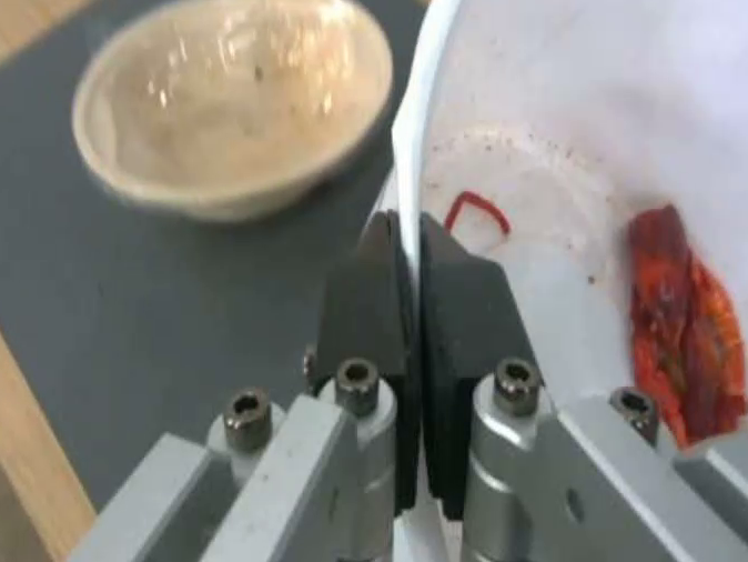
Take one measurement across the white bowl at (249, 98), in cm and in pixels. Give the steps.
True size ≈ 20.9 cm
Edge pixels: (77, 148), (391, 57)
Size in pixels = sqrt((391 - 77)^2 + (148 - 57)^2) = 327 px
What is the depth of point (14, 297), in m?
0.37
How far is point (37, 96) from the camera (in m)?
0.44
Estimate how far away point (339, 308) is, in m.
0.11
